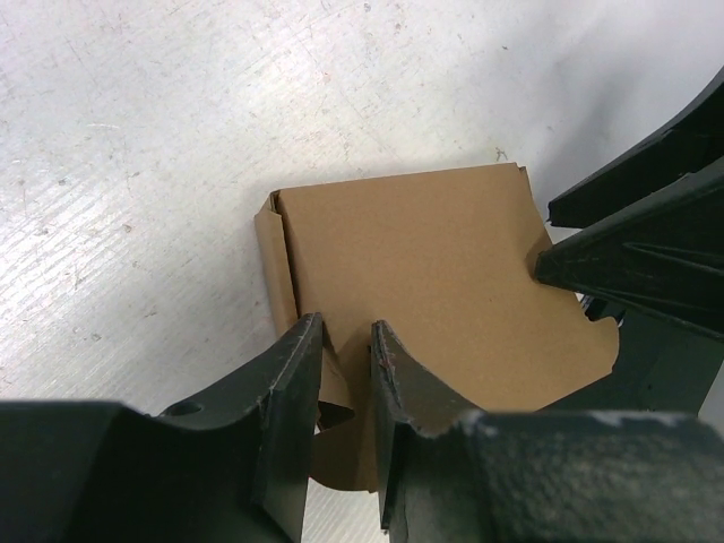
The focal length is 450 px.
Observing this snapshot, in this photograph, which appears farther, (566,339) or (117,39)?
(566,339)

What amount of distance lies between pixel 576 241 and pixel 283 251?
0.387 feet

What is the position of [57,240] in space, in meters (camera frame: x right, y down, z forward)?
(-0.101, -0.012, 0.147)

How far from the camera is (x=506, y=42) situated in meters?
0.247

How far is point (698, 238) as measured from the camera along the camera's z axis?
0.508 feet

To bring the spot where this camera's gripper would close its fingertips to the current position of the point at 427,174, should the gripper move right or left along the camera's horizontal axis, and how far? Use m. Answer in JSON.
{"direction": "right", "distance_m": 0.033}

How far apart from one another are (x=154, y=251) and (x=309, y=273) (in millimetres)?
59

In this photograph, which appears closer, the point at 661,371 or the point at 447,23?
the point at 447,23

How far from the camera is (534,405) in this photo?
166 millimetres

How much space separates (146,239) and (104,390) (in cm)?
5.5

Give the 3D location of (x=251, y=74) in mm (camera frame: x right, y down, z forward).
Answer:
(-44, -82, 179)

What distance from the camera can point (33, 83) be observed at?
0.474ft

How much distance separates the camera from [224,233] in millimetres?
173

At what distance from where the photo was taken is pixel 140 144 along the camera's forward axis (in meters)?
0.159

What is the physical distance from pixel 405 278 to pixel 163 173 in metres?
0.097

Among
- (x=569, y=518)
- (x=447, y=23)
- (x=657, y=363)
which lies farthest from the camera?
(x=657, y=363)

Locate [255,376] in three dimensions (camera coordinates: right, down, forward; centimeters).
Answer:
(-2.2, 2.1, 9.3)

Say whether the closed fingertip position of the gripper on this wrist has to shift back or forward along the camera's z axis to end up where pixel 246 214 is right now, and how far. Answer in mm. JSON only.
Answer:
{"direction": "forward", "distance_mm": 27}

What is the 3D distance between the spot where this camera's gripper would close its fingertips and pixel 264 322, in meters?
0.045

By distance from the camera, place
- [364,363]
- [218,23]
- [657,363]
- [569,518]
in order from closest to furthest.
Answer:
[569,518], [364,363], [218,23], [657,363]

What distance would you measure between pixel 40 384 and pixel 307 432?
3.80 inches

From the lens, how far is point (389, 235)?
0.548 feet

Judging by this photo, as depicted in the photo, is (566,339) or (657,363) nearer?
(566,339)

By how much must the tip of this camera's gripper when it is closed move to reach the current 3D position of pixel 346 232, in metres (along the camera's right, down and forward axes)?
(0.000, -0.033, 0.012)

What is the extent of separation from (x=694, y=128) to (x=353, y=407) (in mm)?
190

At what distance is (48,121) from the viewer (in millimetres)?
146

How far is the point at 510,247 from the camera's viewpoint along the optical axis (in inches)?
7.50
